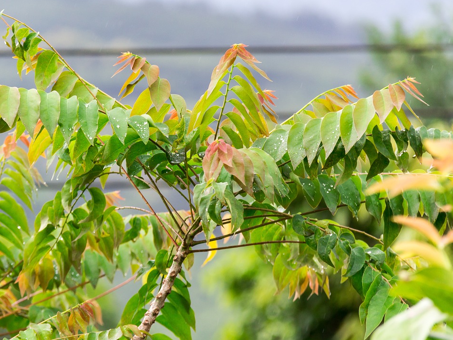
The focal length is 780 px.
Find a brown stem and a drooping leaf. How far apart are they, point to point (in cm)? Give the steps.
Brown stem: pixel (244, 245), depth: about 127.2 cm
Drooping leaf: pixel (29, 109), depth: about 115.9 cm
Difference in the image plane: about 39.2 cm
Depth difference = 127.2 - 115.9 = 11.3 cm
Total distance = sqrt(difference in the image plane^2 + depth difference^2) = sqrt(39.2^2 + 11.3^2) = 40.8 cm
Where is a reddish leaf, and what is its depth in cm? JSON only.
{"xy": [222, 68], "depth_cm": 122.1}
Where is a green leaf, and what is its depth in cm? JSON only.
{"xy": [377, 307], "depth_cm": 117.1}
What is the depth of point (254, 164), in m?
1.133
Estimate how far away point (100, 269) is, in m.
1.642
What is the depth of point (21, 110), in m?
1.160
